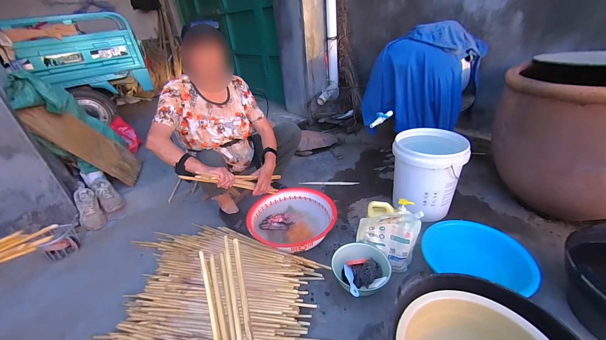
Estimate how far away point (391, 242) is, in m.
0.90
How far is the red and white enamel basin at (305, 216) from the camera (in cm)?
118.4
